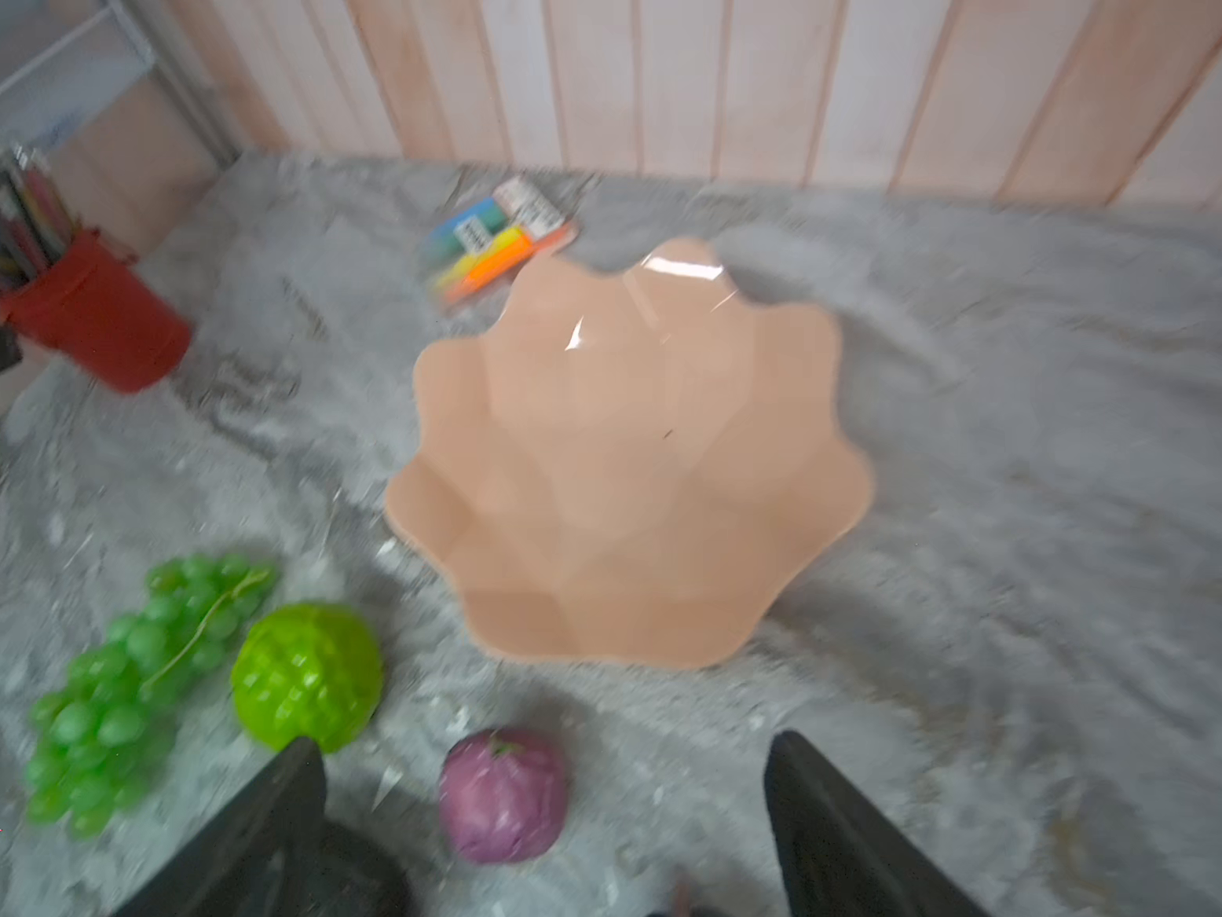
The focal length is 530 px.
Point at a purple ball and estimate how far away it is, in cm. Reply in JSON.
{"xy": [506, 768], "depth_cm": 22.8}
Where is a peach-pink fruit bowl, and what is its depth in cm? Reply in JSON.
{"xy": [632, 476], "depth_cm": 33.2}
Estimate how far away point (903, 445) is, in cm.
30.7
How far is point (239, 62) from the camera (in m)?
0.60
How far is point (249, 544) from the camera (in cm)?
38.2
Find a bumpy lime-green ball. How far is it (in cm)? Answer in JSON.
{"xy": [307, 673], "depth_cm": 25.8}
